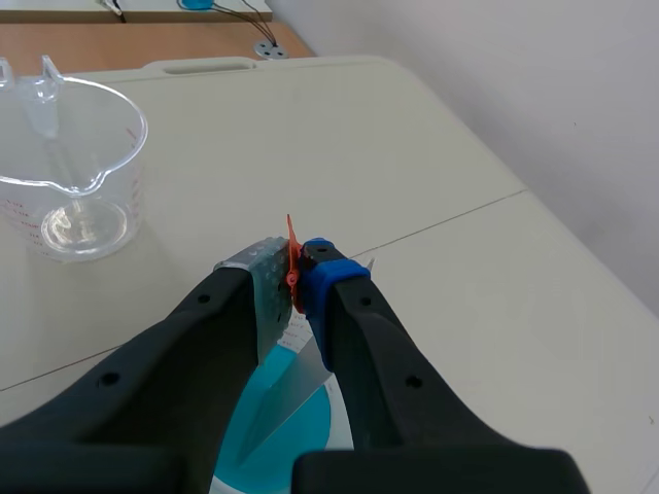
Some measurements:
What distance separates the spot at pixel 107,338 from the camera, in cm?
Around 24.2 centimeters

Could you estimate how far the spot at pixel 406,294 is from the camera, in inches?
Around 12.8 inches

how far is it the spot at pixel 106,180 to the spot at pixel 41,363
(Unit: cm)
Around 11.2 centimeters

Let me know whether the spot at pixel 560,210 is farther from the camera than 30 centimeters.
Yes

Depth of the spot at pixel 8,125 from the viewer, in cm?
Around 23.3 centimeters

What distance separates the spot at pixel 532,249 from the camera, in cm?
Around 39.9 centimeters

